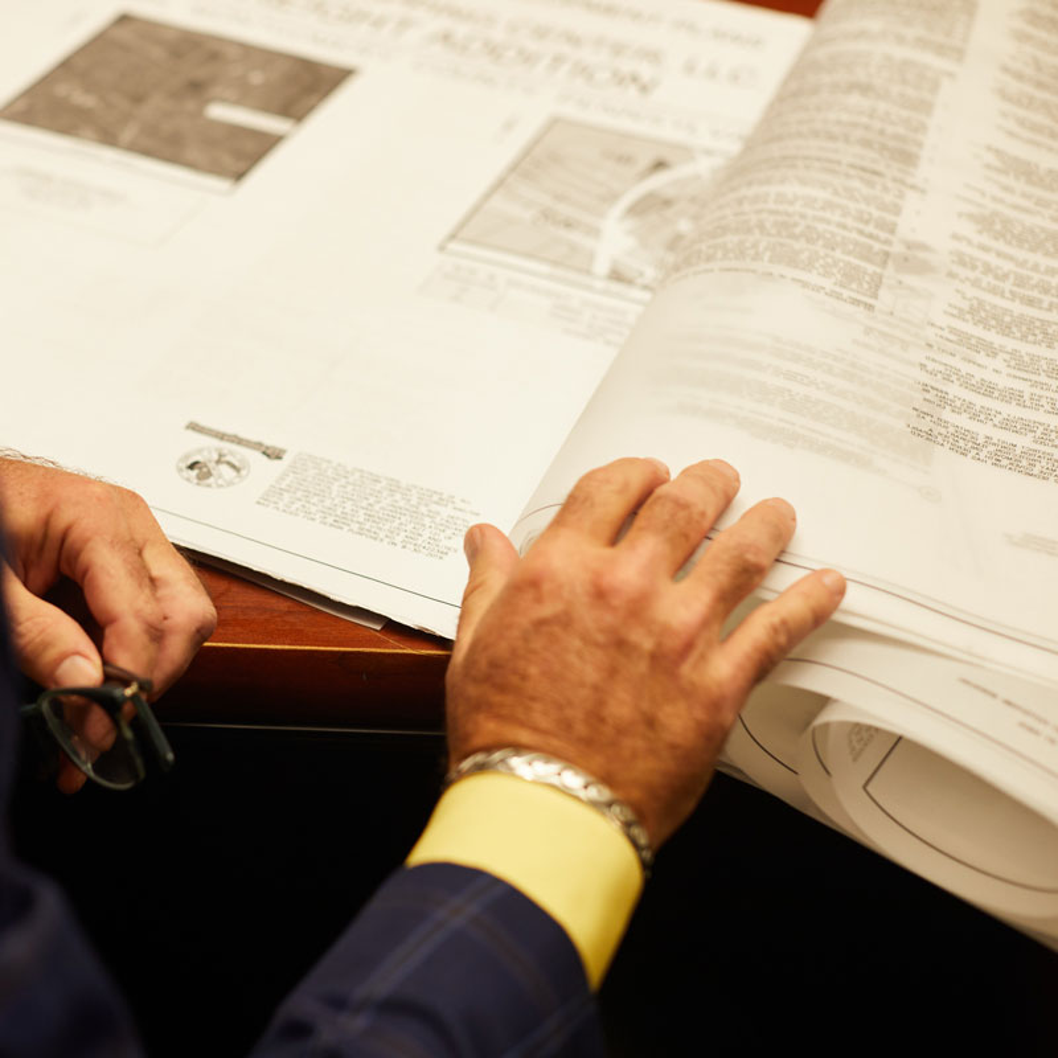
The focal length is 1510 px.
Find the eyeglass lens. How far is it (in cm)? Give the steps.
Position in the image: (94, 738)
Edge pixels: (49, 696), (138, 780)
Size in pixels = √((138 - 49)² + (780 - 696)²) = 122 px
Physical size ≈ 4.6 cm
Distance from the camera = focal length × physical size / size in pixels = 1510 × 4.6 / 122 = 56.9 cm
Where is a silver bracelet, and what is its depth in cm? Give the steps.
Position in the image: (564, 783)
Edge pixels: (471, 754), (646, 828)
Size in pixels = √((646 - 471)² + (828 - 754)²) = 190 px
Physical size ≈ 6.6 cm
Distance from the camera = focal length × physical size / size in pixels = 1510 × 6.6 / 190 = 52.5 cm
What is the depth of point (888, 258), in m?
0.714
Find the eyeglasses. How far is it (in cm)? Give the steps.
Position in the image: (101, 729)
Edge pixels: (23, 706), (172, 750)
Size in pixels = √((172 - 23)² + (750 - 706)²) = 155 px
Physical size ≈ 5.9 cm
Distance from the camera = focal length × physical size / size in pixels = 1510 × 5.9 / 155 = 57.5 cm
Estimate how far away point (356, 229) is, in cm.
80.1
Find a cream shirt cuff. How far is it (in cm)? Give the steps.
Position in the image: (542, 857)
Edge pixels: (445, 791), (630, 915)
Size in pixels = √((630 - 445)² + (915 - 791)²) = 223 px
Physical size ≈ 7.6 cm
Distance from the camera = focal length × physical size / size in pixels = 1510 × 7.6 / 223 = 51.5 cm
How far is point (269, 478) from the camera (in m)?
0.668
